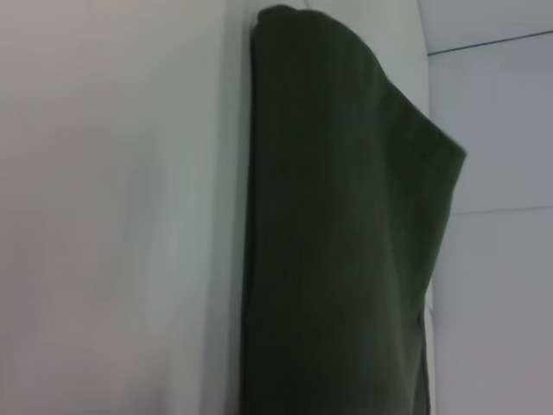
What's the distance to the surface at [47, 139] from the camera position in metres? Use a full sentence.
Looking through the camera, the surface at [47, 139] is about 0.140 meters away.

Find the distance between the shirt at [346, 242] and the camera. Give it in metres. Use a full sentence.
In this image, the depth of the shirt at [346, 242] is roughly 0.217 meters.

between the surface at [521, 396] and the surface at [346, 85] which is further from camera
Use a full sentence.
Comparing how far the surface at [521, 396] and the surface at [346, 85] are from the camera, the farther is the surface at [521, 396].

Say which is more distant from the camera: the surface at [155, 212] or the surface at [305, 243]. Use a full sentence.
As for the surface at [155, 212] and the surface at [305, 243], the farther away is the surface at [305, 243].

How far back from the lens is the surface at [14, 139] in metres? Answer in a sentence.
The camera's distance to the surface at [14, 139] comes out to 0.130 meters.

Along the viewing direction, how far away is the surface at [219, 393] in metres? Use a full sentence.
In camera coordinates, the surface at [219, 393] has a depth of 0.208 meters.

